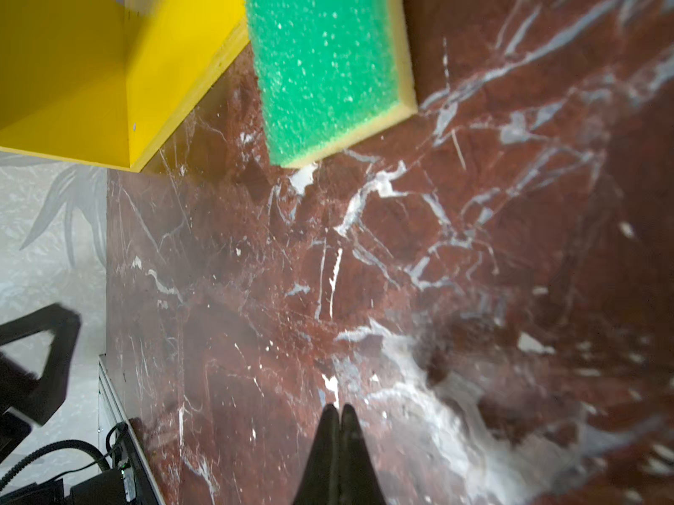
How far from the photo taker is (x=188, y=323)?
262mm

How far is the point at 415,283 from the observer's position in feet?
0.36

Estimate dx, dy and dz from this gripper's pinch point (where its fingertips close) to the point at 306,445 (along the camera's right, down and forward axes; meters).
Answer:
(-0.014, 0.046, 0.058)

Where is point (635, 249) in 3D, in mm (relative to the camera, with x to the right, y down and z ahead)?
(73, -1, 70)

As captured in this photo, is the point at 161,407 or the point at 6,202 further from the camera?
the point at 6,202

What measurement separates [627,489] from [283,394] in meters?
0.14

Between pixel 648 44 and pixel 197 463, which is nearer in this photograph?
pixel 648 44

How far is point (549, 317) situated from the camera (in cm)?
8.1

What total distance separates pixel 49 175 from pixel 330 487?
706mm

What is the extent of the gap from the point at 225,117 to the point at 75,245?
54.8 centimetres

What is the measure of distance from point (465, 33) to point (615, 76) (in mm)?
45

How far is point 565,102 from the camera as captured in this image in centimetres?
7.9

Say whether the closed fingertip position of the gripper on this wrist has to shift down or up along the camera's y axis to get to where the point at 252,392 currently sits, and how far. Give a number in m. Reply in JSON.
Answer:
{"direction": "down", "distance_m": 0.037}

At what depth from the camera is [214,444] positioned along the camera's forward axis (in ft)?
0.75

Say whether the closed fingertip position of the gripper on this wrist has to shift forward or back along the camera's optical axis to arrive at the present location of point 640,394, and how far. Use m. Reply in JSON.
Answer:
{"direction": "back", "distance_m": 0.024}

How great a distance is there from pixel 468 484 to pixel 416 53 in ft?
0.48

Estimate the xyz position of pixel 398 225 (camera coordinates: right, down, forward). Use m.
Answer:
(0.024, -0.010, 0.114)

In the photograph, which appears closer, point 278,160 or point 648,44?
point 648,44

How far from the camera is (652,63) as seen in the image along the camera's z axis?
0.07 m

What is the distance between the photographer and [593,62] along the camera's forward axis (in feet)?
0.24

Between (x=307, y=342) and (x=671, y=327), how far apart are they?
0.424ft

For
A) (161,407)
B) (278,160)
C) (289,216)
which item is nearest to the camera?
(278,160)

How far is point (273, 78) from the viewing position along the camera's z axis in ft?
0.42

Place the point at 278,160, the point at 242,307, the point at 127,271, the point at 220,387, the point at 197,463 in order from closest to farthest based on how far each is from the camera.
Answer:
the point at 278,160, the point at 242,307, the point at 220,387, the point at 197,463, the point at 127,271

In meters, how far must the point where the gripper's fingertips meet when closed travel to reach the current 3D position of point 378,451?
0.04

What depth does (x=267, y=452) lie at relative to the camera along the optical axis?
17.8cm

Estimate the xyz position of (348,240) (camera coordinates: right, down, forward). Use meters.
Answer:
(0.005, -0.005, 0.131)
